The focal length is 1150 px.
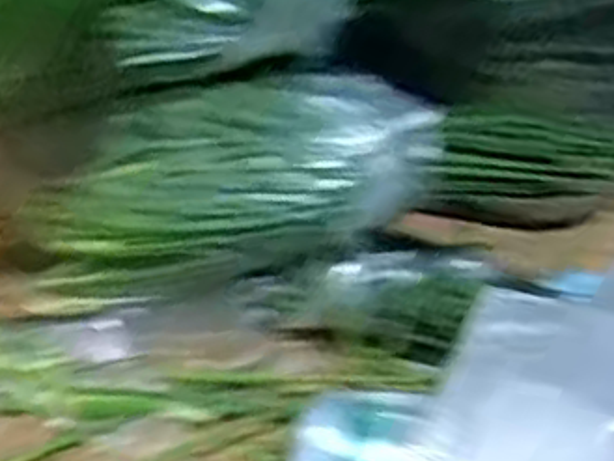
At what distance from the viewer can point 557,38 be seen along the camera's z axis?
93.2 centimetres

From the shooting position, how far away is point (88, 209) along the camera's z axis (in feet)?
3.075

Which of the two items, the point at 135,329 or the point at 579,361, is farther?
the point at 135,329

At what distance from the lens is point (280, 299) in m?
1.011

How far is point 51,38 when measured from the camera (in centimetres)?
88.9

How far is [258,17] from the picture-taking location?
34.80 inches

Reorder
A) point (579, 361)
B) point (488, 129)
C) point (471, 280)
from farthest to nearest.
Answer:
point (471, 280) → point (488, 129) → point (579, 361)

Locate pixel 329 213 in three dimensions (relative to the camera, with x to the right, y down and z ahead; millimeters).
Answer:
(16, -13, 927)

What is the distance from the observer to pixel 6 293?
0.982 meters

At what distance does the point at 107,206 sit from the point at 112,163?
0.119 feet

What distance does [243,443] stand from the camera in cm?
98.5

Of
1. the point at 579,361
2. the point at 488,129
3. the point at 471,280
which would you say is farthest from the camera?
the point at 471,280

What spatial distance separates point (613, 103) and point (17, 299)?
526 mm

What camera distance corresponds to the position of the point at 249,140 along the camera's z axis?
926 millimetres

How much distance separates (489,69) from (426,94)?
0.053m

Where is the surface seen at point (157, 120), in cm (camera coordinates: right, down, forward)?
(-12.2, -9.0, 94.3)

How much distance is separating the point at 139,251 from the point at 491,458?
445 mm

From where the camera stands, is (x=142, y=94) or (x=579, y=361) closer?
(x=579, y=361)

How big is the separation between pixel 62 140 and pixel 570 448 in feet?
1.753

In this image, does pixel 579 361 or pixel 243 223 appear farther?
pixel 243 223

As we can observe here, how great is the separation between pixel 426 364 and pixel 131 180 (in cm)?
33.2

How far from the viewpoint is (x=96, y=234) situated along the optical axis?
0.939 metres

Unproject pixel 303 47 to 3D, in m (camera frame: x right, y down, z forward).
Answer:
(-0.005, -0.139, 0.904)
